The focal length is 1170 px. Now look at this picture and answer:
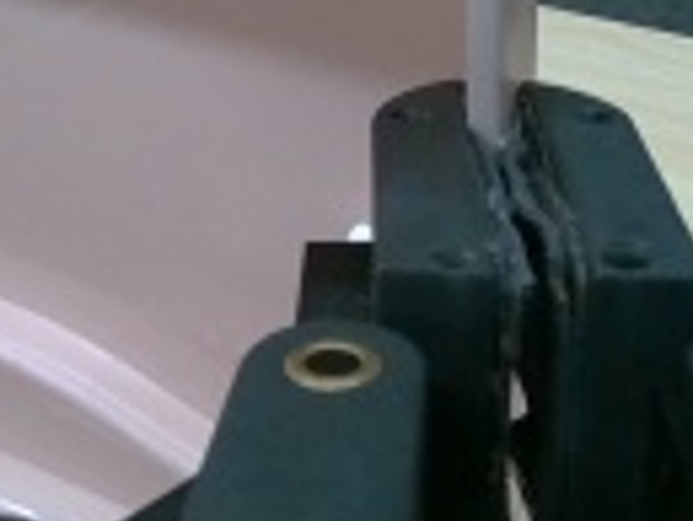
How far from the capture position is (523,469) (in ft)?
0.275

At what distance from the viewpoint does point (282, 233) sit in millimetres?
166

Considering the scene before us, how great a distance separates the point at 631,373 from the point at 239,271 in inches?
4.09

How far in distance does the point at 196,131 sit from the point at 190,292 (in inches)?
1.16

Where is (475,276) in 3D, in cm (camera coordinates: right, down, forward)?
(0.8, 0.1, 7.7)

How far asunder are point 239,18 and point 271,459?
0.089 metres

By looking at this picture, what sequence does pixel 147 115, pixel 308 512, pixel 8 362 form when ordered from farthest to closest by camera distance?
pixel 8 362
pixel 147 115
pixel 308 512

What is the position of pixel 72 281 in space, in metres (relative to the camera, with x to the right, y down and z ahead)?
(-0.045, 0.003, 0.197)

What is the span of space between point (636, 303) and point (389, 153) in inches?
1.01

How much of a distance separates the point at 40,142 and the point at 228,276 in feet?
0.121

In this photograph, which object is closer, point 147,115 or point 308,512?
point 308,512

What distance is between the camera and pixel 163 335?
0.192 metres

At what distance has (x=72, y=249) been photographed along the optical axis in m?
0.192

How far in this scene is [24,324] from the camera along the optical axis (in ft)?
0.679

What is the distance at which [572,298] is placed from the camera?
3.03 inches

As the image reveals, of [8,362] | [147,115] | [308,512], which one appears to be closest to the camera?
[308,512]

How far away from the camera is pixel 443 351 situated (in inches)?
3.09

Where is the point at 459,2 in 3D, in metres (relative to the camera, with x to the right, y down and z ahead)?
(0.011, -0.026, 0.116)

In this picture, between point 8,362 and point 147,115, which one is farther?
point 8,362

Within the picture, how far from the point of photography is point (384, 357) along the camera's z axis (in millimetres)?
71

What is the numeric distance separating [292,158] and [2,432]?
0.093 metres

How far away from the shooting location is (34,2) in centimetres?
16.5
